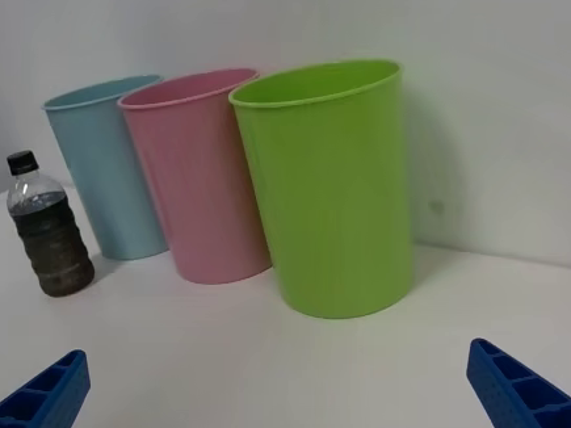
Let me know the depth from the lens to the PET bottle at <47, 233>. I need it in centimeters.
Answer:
About 62.5 centimeters.
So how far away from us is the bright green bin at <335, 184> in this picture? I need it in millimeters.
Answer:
Depth: 447 millimeters.
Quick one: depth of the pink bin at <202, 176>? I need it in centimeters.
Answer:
54.6 centimeters or so.
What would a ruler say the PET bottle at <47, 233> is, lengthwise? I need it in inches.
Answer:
It comes to about 7.5 inches.
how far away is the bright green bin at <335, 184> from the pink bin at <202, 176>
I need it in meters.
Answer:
Straight line: 0.163 meters.
